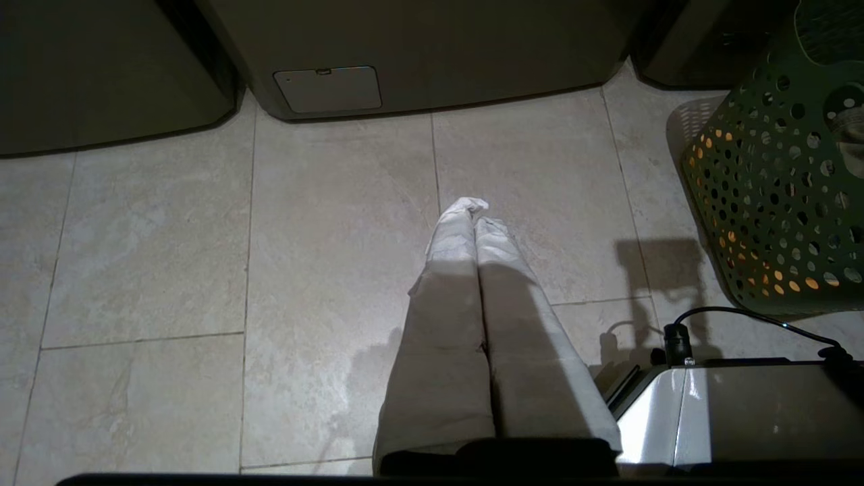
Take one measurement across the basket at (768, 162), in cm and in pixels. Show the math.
Physical size ~ 36.5 cm
Endpoints: (768, 50), (768, 316)
Size in pixels = 316 - 50 = 266 px
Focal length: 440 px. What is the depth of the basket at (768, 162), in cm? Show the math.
Distance = focal length * physical size / size in pixels = 440 * 36.5 / 266 = 60.4 cm
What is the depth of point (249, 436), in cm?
67.6
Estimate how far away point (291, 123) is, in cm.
79.9
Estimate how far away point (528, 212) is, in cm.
74.9
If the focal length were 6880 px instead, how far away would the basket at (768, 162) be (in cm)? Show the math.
Distance = focal length * physical size / size in pixels = 6880 * 36.5 / 266 = 944.1 cm
